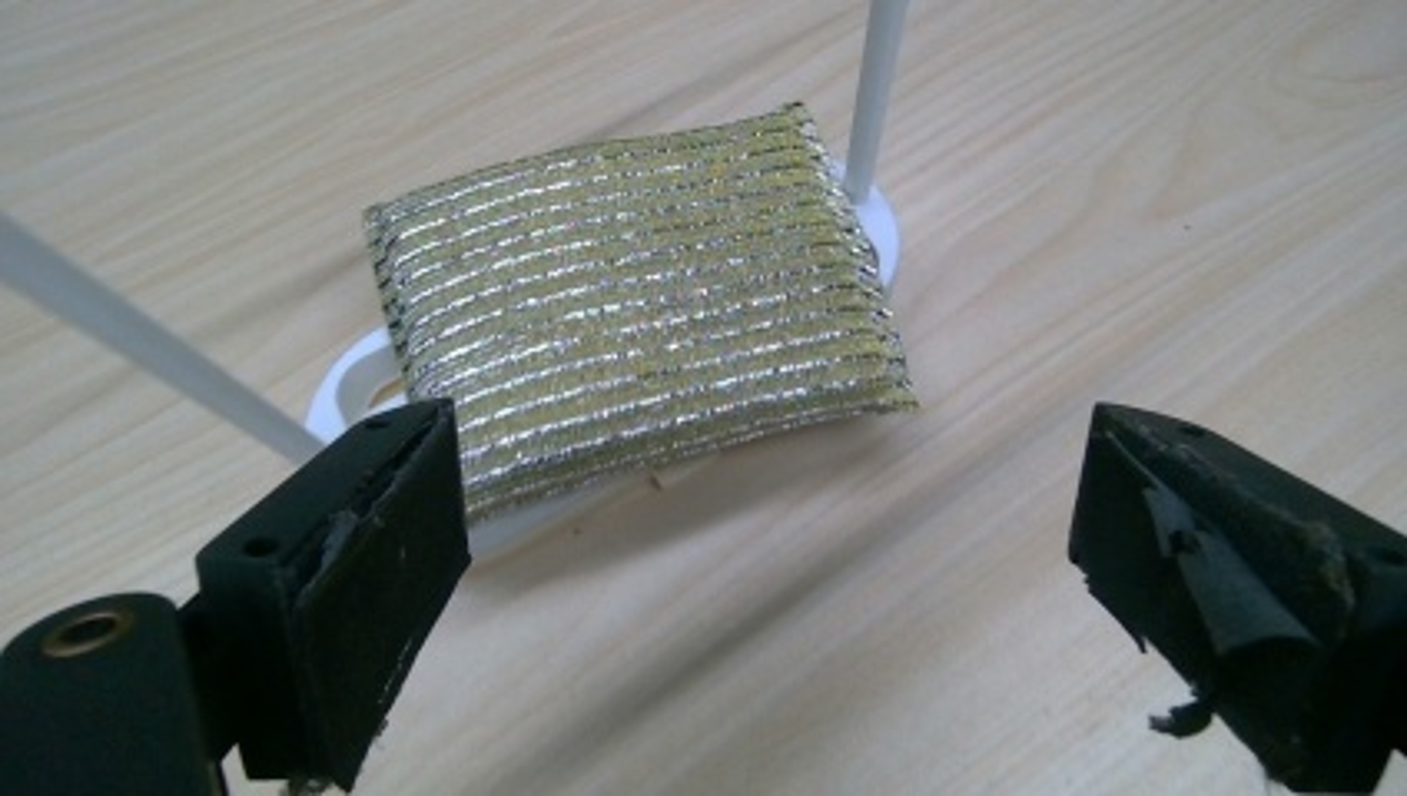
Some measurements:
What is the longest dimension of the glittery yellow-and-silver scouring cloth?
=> around 4.8 inches
